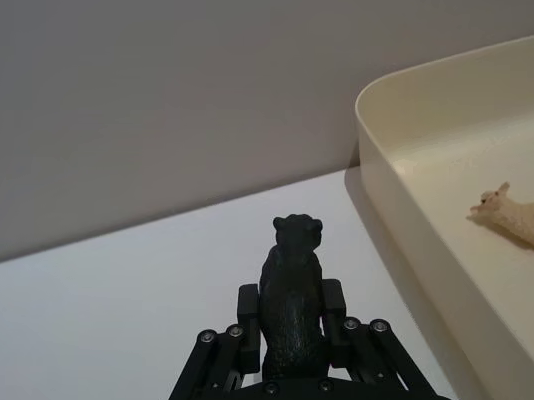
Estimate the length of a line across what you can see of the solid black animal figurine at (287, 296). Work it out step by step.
True size ~ 2.5 cm
Edge pixels: (259, 298), (323, 295)
Apparent size = sqrt((323 - 259)**2 + (298 - 295)**2) = 64 px
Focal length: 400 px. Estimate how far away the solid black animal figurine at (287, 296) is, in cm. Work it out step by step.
Distance from the camera = focal length * true size / apparent size = 400 * 2.5 / 64 = 15.6 cm
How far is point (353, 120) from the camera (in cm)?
31.7
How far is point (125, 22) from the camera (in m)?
0.228
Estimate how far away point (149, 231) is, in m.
0.319
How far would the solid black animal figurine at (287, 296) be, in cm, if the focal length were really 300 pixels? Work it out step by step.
Distance from the camera = focal length * true size / apparent size = 300 * 2.5 / 64 = 11.7 cm
